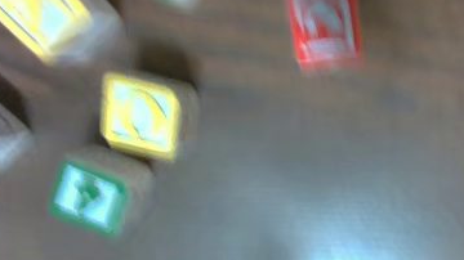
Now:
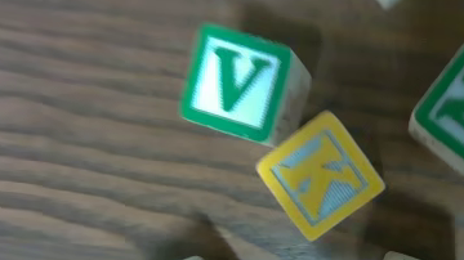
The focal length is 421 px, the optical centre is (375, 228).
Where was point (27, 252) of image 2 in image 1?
out of view
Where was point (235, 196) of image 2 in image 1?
out of view
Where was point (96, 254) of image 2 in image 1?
out of view
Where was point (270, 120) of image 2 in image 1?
out of view
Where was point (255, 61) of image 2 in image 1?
out of view
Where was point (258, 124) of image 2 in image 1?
out of view
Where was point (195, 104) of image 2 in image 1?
out of view
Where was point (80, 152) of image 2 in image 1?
out of view
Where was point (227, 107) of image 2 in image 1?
out of view
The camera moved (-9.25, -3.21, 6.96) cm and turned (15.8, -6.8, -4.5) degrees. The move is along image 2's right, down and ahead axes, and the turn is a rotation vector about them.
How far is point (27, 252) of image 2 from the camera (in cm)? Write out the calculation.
Same point in image 1: out of view, so can't triangulate
Depth ≈ 16.8 cm
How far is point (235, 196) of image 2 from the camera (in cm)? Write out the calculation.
Same point in image 1: out of view, so can't triangulate
Depth ≈ 16.3 cm
